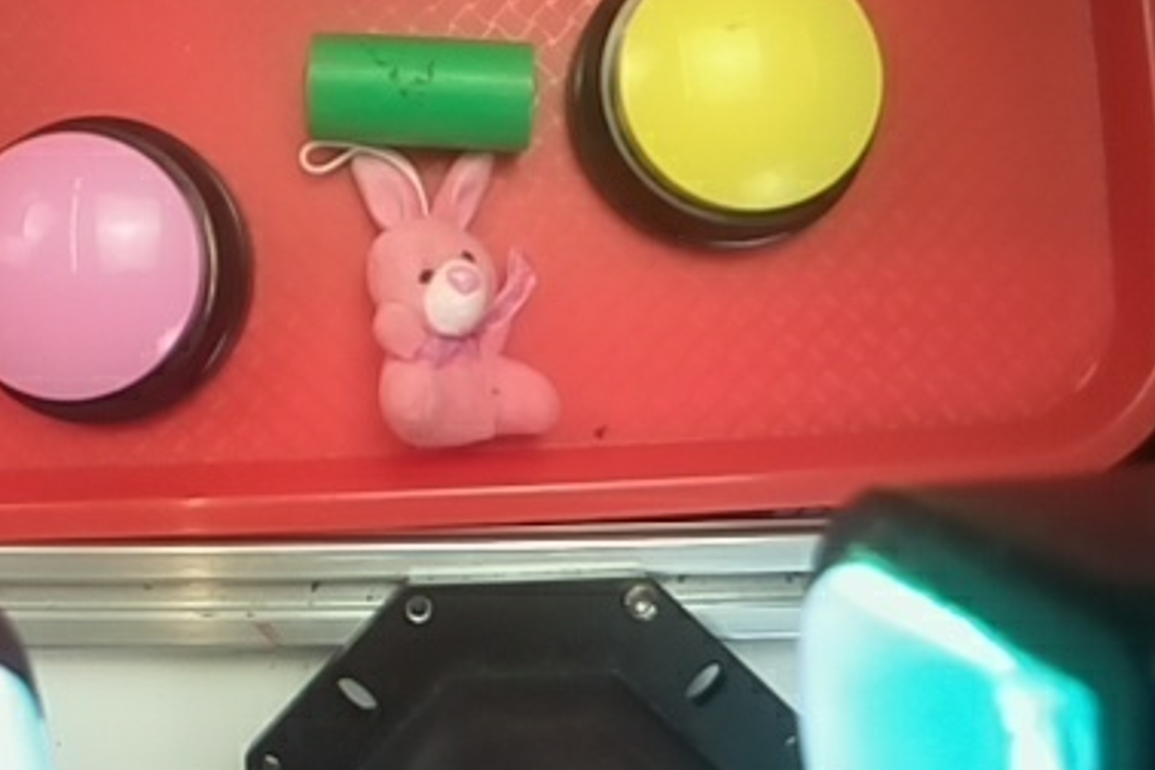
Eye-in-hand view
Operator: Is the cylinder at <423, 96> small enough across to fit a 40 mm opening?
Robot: yep
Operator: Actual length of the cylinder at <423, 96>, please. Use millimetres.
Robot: 62 mm
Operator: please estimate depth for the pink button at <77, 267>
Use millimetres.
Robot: 261 mm
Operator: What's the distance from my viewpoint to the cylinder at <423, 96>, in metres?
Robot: 0.271 m
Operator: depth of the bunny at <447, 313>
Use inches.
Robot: 10.5 in
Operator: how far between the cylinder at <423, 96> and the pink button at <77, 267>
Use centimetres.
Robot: 10.1 cm
